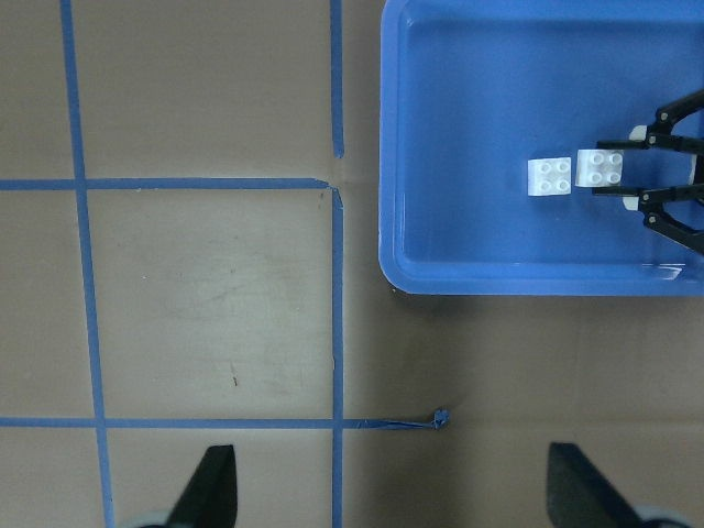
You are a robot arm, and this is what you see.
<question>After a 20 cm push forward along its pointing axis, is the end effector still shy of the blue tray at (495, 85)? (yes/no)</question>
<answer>yes</answer>
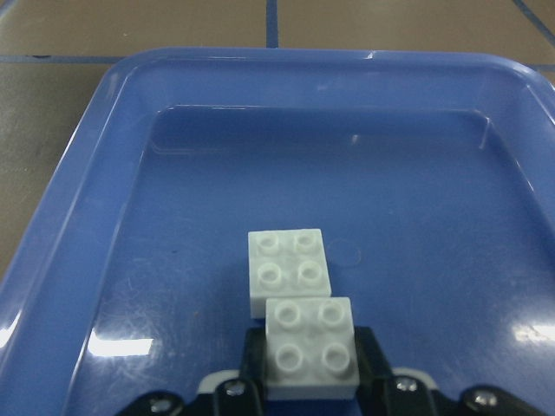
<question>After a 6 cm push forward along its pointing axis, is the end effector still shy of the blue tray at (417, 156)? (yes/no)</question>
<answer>yes</answer>
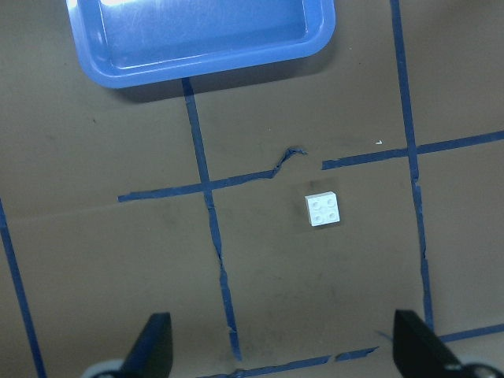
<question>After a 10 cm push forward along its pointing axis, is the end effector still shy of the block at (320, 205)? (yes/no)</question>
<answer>yes</answer>
